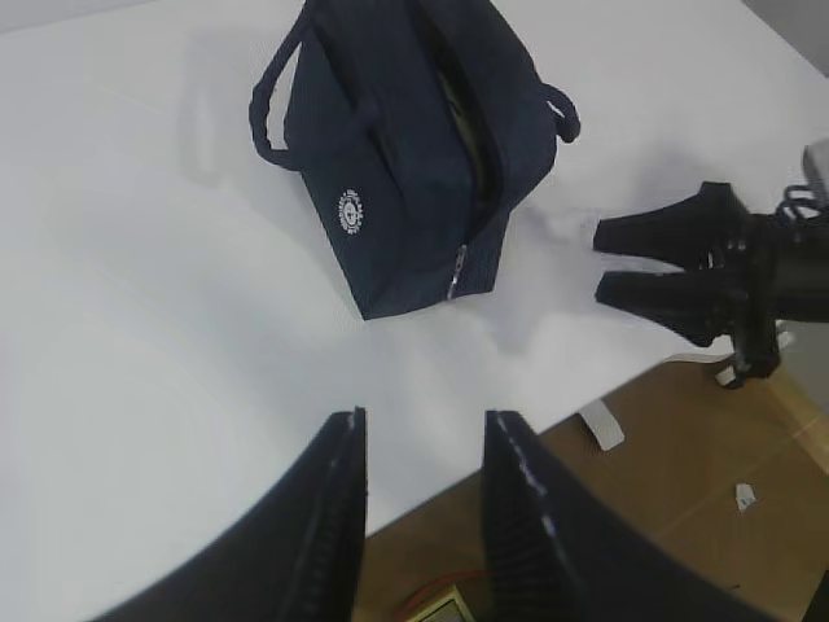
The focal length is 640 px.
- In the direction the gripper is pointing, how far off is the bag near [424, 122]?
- approx. 30.0 cm
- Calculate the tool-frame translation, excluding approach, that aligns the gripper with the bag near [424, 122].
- 0.1 cm to the right / 3.2 cm up
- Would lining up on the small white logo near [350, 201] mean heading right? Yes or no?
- no
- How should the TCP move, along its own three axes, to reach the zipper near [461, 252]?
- 2.9 cm to the right / 6.1 cm down / 33.2 cm forward
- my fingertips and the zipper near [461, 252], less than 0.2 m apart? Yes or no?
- no
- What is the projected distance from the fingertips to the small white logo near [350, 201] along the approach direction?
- approx. 37.5 cm
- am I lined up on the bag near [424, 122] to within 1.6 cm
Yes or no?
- no
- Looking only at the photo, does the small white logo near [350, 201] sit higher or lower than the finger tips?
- higher
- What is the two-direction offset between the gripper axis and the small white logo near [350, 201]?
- 5.4 cm to the left / 3.5 cm down
